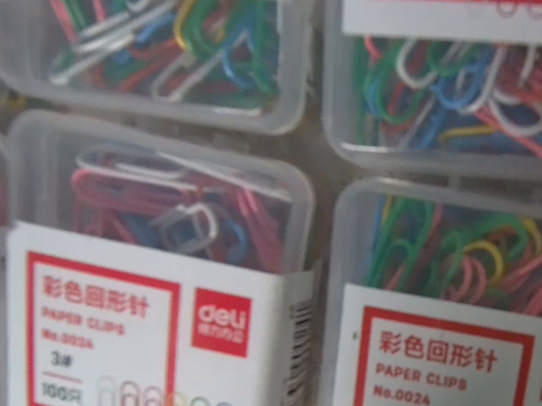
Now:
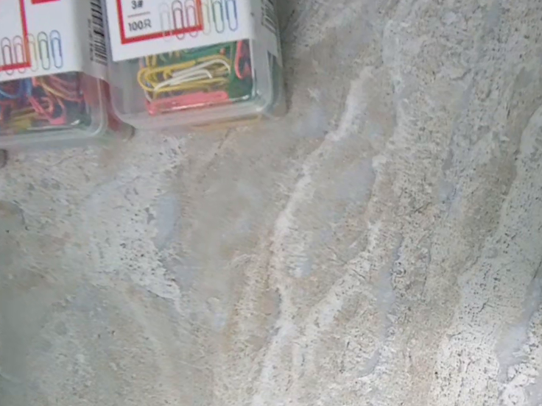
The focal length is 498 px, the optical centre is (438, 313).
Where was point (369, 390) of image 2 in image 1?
out of view
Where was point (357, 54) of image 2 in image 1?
out of view
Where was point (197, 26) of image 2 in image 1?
out of view
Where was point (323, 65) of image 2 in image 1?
out of view
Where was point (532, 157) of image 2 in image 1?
out of view
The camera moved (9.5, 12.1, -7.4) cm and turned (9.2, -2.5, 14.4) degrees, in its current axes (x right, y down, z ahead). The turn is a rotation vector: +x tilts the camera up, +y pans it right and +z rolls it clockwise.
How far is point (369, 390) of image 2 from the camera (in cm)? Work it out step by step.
In image 1: out of view, so can't triangulate
Depth by eye ≈ 18.3 cm
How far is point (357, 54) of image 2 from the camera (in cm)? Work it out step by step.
In image 1: out of view, so can't triangulate
Depth by eye ≈ 17.4 cm
